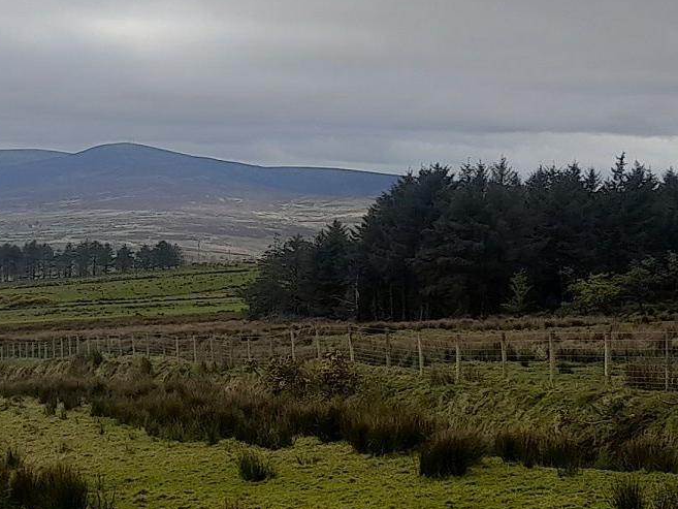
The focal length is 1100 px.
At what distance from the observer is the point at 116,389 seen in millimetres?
24300

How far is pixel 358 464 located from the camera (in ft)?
46.8

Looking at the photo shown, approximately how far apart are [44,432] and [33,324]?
149ft

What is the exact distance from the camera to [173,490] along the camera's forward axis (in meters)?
12.6

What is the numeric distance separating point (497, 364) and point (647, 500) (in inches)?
497

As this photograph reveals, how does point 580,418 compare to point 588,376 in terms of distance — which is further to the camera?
point 588,376

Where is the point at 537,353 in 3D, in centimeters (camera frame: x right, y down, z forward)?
(440, 231, 2619)

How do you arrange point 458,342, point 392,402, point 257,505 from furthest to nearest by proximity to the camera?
point 458,342, point 392,402, point 257,505

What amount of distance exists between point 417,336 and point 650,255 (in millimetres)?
33009

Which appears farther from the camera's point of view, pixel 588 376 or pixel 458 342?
pixel 458 342

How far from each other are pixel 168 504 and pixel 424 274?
50926 mm

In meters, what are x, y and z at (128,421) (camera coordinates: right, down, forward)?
(-3.76, 3.00, 19.38)

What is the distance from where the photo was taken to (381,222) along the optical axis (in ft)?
219

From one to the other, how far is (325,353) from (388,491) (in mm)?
13831

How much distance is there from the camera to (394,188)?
68.8 m

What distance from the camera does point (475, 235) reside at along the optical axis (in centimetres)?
6166

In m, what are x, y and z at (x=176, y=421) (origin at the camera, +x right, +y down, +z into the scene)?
(-2.70, 2.80, 18.18)

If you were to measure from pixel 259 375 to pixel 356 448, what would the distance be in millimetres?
10632

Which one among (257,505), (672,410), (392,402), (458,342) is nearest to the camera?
(257,505)

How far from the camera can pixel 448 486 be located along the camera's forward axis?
12701 millimetres

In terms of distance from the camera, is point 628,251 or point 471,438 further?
point 628,251

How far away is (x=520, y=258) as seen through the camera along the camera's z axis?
62017 millimetres

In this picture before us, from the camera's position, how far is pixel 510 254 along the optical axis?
61.7 m
